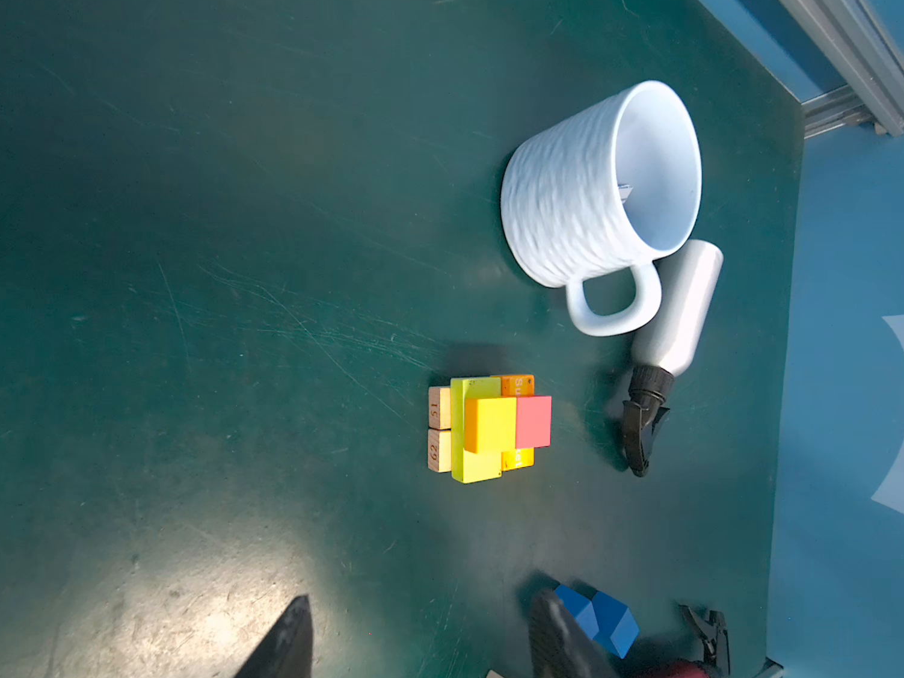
Could you say whether the orange bar seen at (517, 385) or the yellow-green bar seen at (474, 468) is closer to the end effector tips?
Answer:
yellow-green bar
For alignment with the pink cube seen at (534, 423), is a rightward move of the end effector required?
Answer:
yes
In the approach direction, what's the distance between the fingertips and the orange cube seen at (477, 425) (millimetres)?
Answer:
136
